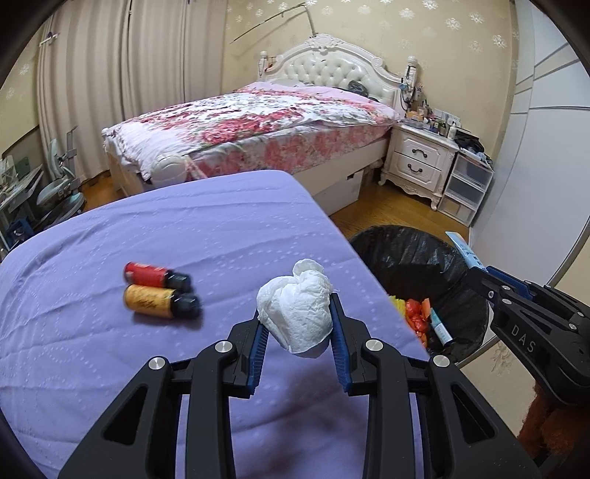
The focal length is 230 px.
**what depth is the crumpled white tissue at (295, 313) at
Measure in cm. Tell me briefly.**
8.9 centimetres or so.

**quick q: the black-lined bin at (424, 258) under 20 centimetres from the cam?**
no

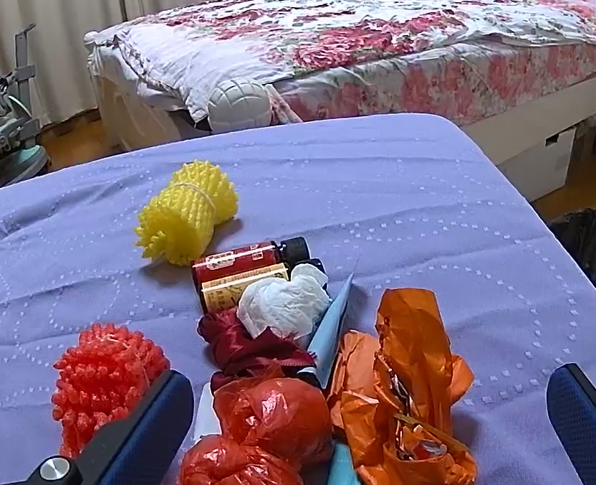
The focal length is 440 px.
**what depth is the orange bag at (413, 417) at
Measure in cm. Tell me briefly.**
13.9 centimetres or so.

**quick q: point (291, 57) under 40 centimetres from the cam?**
no

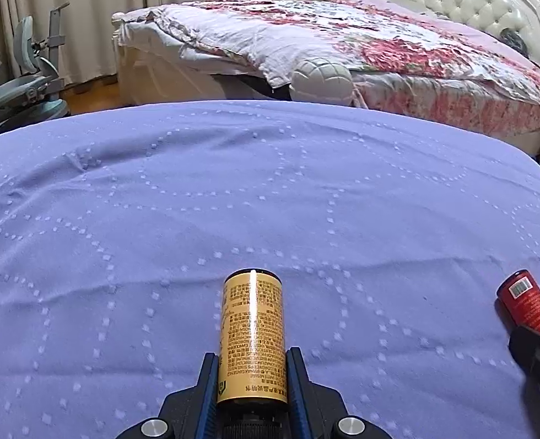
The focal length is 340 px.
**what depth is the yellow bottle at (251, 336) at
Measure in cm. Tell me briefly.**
10.4 centimetres or so.

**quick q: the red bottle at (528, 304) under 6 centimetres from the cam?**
no

